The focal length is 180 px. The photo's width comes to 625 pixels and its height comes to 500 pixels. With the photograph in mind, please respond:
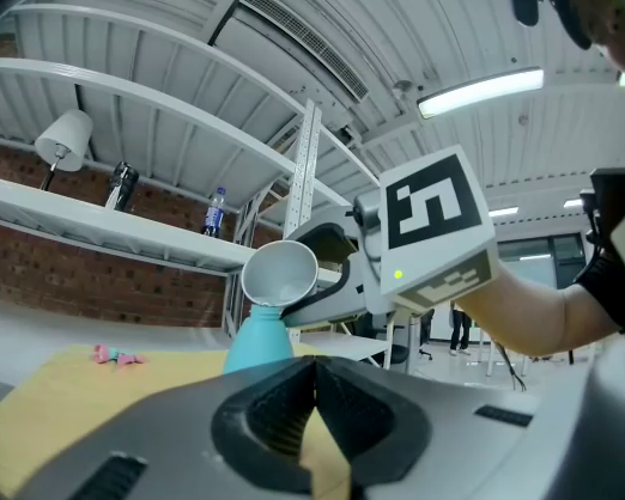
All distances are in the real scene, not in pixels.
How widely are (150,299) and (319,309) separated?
3.587 feet

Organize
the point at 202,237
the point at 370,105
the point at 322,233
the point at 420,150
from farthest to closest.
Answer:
the point at 420,150 → the point at 370,105 → the point at 202,237 → the point at 322,233

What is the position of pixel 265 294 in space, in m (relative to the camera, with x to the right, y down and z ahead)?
(-0.052, 0.049, 0.190)

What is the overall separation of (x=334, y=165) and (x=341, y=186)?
245 mm

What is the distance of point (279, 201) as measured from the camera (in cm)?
104.5

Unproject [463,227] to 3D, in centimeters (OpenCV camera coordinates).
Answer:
(7.2, -1.2, 7.2)

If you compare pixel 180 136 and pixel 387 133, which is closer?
pixel 180 136

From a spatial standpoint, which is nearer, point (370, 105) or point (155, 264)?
point (155, 264)

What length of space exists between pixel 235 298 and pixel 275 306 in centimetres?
101.5

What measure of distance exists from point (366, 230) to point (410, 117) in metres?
2.222

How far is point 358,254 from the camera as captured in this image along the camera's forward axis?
6.10 inches

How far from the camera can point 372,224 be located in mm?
134

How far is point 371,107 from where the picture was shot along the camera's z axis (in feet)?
5.431

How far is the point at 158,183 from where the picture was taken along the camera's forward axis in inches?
32.26

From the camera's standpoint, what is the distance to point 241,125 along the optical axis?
3.175 feet

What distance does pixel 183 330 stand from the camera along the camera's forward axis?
2.497 feet

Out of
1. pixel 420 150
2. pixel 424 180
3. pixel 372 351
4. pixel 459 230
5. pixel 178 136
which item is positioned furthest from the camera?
pixel 420 150

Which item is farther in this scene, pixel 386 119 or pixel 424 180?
pixel 386 119

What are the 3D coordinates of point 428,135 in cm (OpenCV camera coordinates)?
(140.2, -144.7, 182.8)

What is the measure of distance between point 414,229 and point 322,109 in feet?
6.153

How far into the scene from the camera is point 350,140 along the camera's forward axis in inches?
69.78

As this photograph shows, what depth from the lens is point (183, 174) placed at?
31.91 inches

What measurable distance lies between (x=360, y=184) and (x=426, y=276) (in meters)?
1.497
